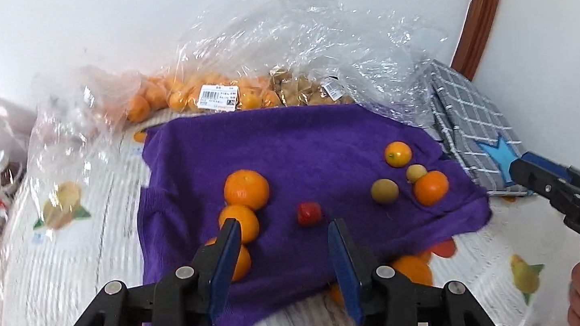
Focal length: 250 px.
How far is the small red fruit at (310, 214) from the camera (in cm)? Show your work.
Real size: about 2.2 cm
Edge pixels: (296, 214), (322, 214)
Size in pixels = 322 - 296 = 26 px
Depth = focal length * real size / size in pixels = 250 * 2.2 / 26 = 21.2 cm
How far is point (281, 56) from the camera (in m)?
0.377
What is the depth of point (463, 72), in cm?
54.0
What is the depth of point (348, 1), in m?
0.390
